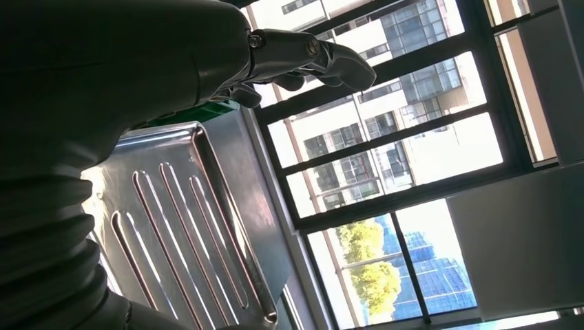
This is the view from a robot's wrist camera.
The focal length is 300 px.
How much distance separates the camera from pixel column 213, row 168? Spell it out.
Forty-five centimetres.
